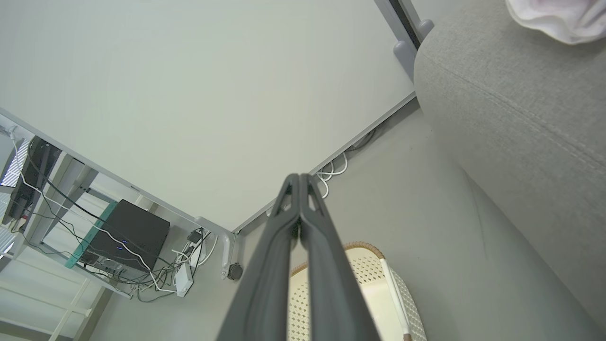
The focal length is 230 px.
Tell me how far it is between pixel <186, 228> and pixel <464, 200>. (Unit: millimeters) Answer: 1757
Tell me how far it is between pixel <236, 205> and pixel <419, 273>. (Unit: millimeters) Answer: 687
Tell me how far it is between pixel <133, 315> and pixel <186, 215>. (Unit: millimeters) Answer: 1157
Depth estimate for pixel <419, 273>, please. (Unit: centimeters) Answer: 49.0
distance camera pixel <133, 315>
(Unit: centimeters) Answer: 149.3
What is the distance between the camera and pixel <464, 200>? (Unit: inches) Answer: 20.1
